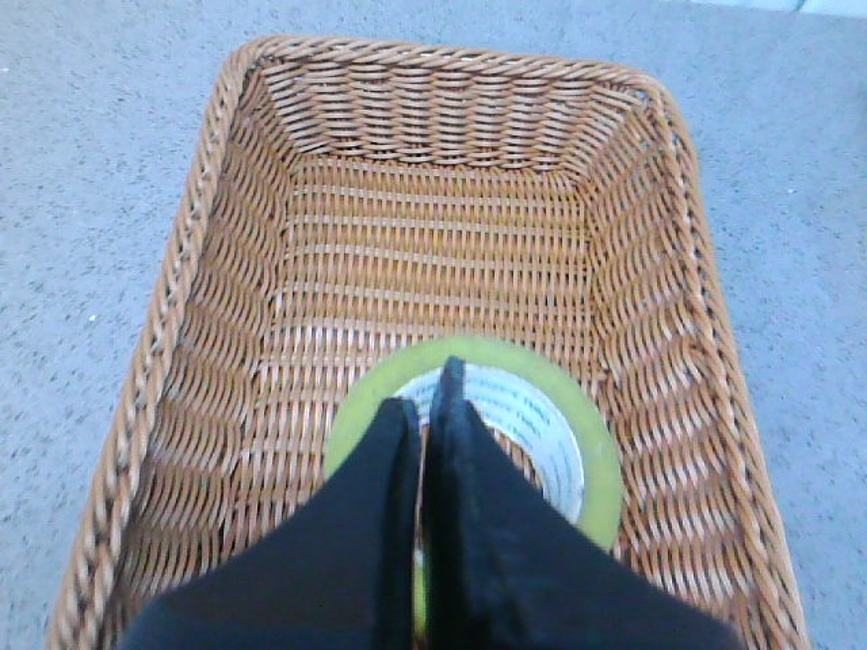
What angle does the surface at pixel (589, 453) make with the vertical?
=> 87°
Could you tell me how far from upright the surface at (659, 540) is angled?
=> 31°
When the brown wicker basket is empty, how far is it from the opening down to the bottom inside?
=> 58 millimeters
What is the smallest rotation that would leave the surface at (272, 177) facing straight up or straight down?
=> 64°
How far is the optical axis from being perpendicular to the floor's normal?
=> 60°
